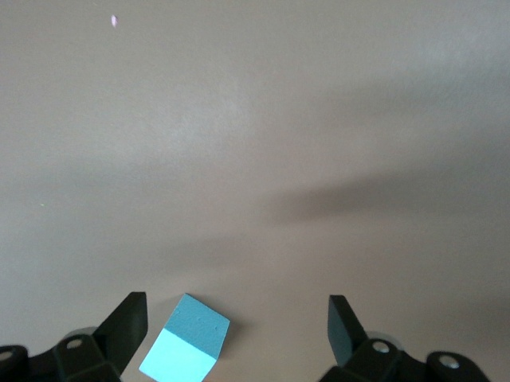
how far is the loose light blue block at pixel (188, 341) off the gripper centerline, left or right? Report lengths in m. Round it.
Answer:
left: 0.05 m
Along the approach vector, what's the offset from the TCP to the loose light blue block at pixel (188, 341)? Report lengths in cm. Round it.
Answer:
12 cm
